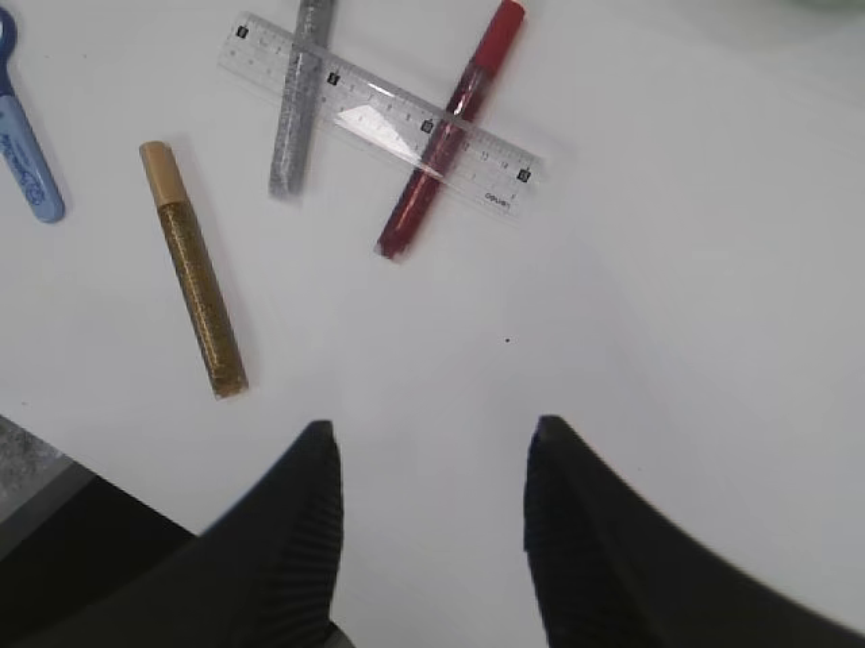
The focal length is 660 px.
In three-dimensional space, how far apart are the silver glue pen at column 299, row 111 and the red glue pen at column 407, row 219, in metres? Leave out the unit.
0.073
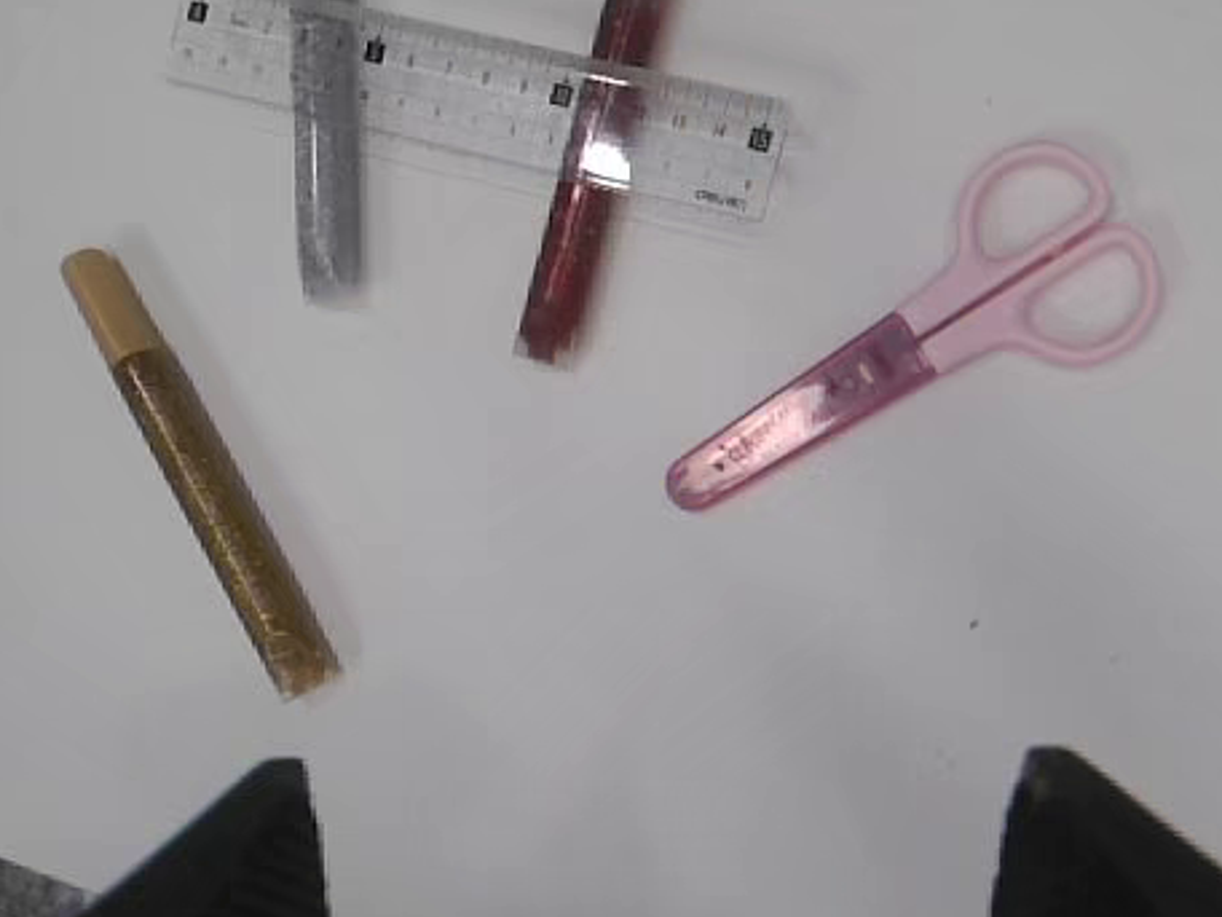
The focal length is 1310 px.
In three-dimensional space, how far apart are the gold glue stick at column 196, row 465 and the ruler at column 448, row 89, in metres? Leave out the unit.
0.115
